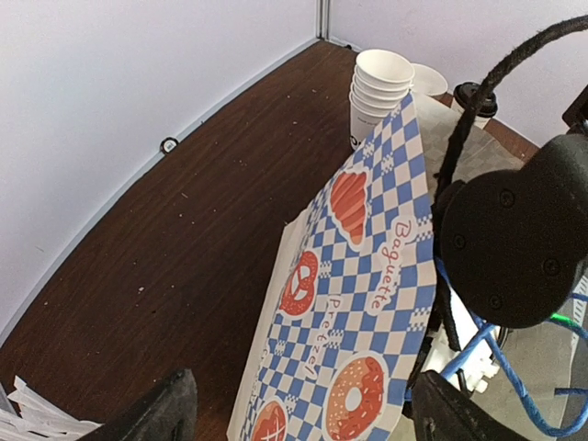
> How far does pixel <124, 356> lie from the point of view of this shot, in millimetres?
That's 381 mm.
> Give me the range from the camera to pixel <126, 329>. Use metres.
Depth: 0.400 m.
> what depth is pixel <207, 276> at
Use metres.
The depth is 0.441 m.
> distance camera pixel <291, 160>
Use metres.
The camera is 0.539 m from pixel <291, 160>.
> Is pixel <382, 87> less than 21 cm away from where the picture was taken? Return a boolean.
false
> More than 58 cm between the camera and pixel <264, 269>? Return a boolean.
false
